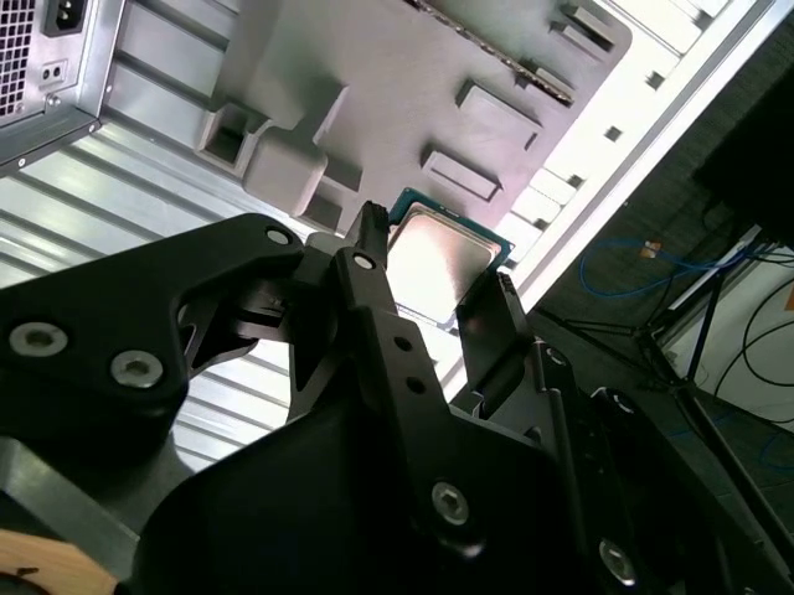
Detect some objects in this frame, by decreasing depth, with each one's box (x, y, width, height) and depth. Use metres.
blue cable: [579, 239, 178, 60]; 1.359 m
black metal stand: [535, 269, 259, 293]; 1.328 m
silver metal computer case: [0, 0, 124, 175]; 0.278 m

